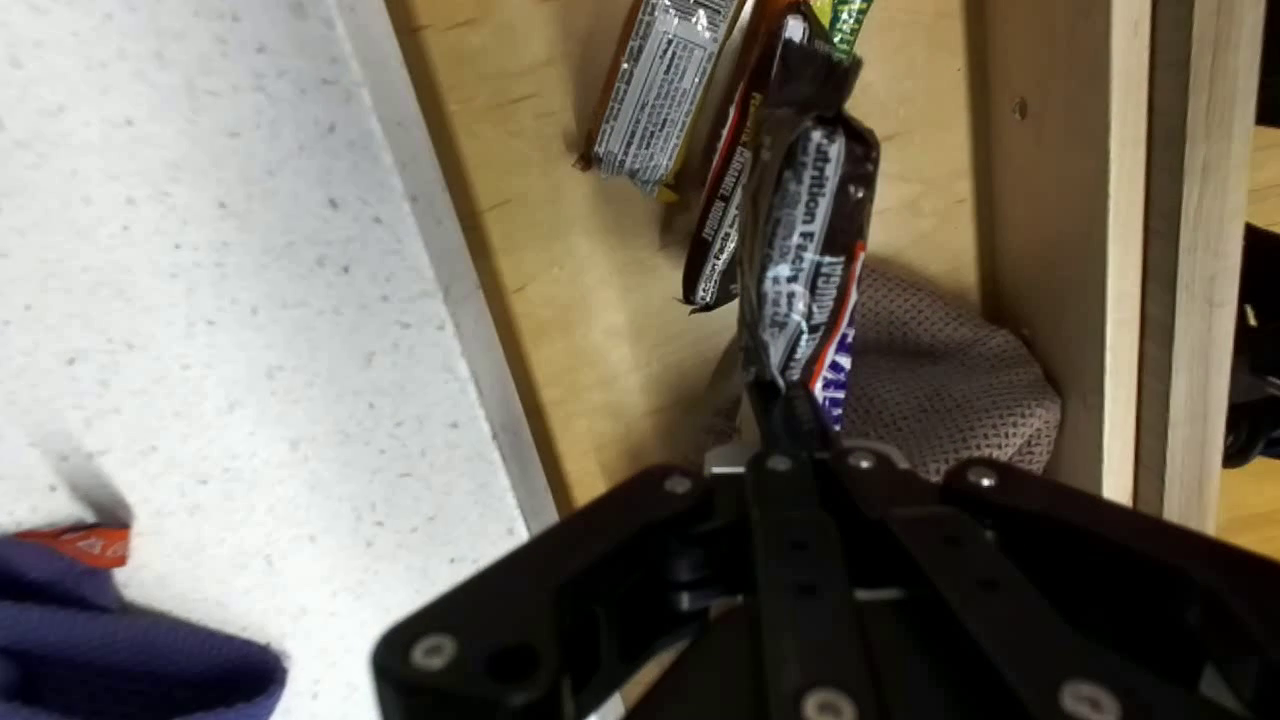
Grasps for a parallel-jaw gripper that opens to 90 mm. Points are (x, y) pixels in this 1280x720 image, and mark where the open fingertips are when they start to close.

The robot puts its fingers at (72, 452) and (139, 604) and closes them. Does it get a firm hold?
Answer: No

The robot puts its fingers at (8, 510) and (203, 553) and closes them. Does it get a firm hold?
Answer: Yes

